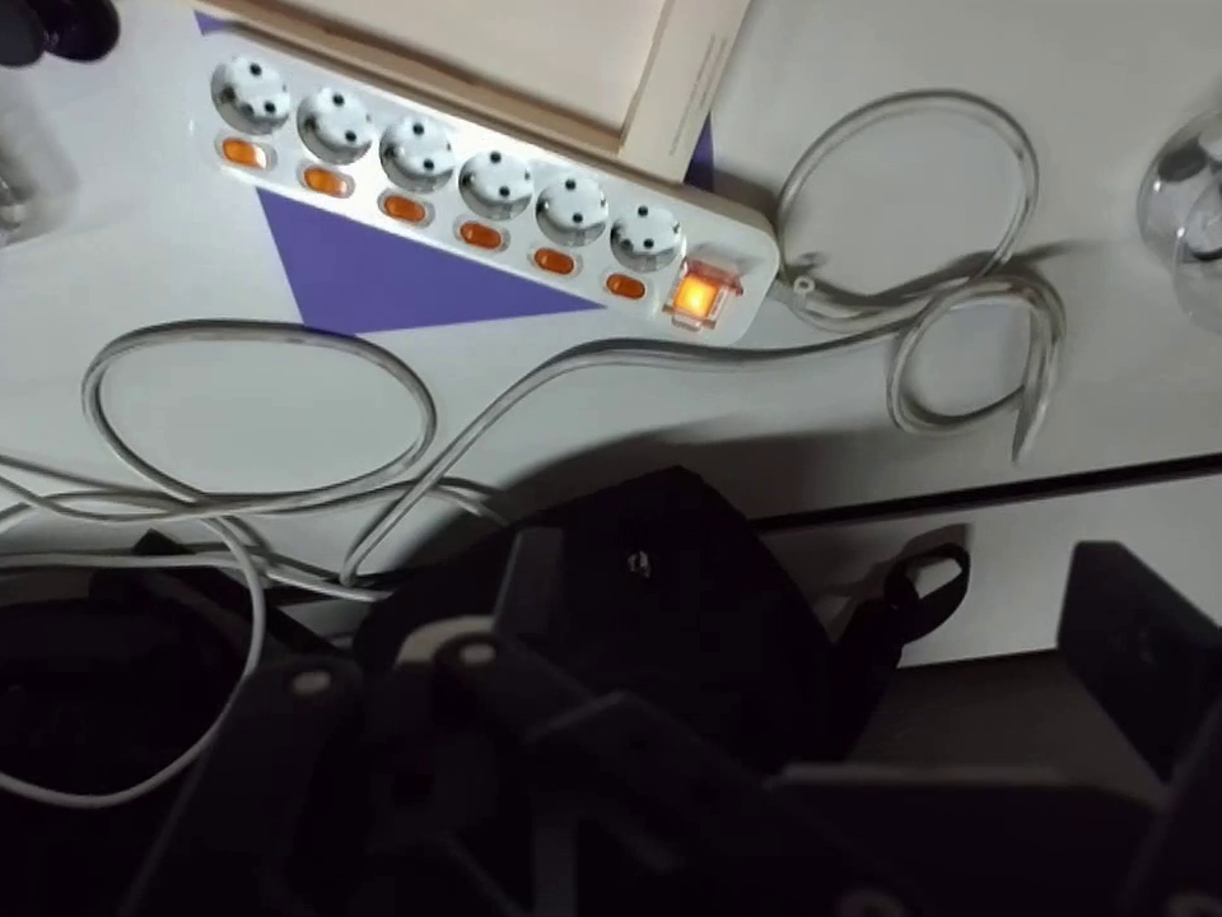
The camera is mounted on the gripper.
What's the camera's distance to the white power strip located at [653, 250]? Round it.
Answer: 0.53 metres
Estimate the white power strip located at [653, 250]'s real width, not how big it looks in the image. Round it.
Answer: 0.07 metres
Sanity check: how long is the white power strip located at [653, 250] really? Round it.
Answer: 0.31 metres
